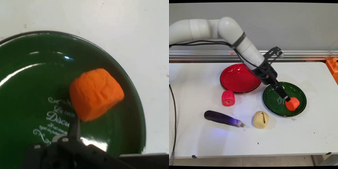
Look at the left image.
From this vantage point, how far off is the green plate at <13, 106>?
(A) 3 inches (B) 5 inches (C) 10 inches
C
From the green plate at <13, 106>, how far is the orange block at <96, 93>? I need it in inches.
4 inches.
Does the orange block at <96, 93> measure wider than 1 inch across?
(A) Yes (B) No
A
